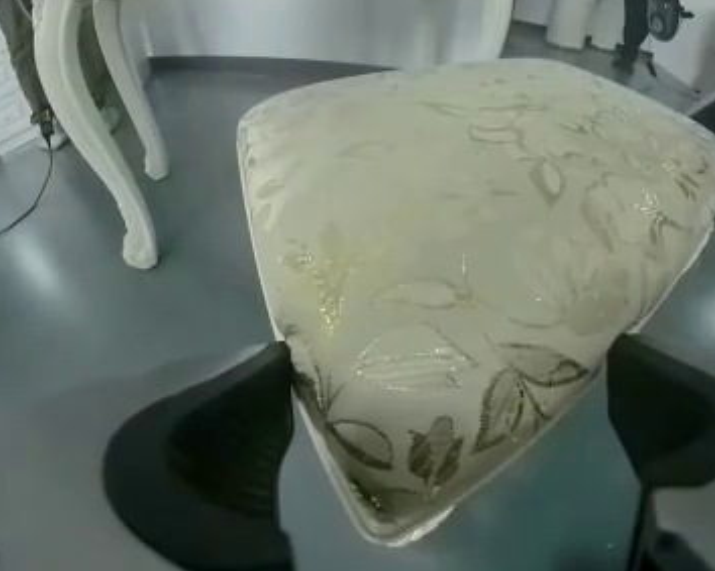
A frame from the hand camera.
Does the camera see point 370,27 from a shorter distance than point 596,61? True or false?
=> true
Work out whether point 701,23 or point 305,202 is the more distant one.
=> point 701,23
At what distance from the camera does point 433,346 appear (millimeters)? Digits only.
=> 91
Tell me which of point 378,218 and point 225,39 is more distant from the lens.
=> point 225,39
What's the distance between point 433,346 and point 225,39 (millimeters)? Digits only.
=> 1952
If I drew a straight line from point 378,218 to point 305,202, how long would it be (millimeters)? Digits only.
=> 33
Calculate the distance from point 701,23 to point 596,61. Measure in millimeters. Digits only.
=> 2035
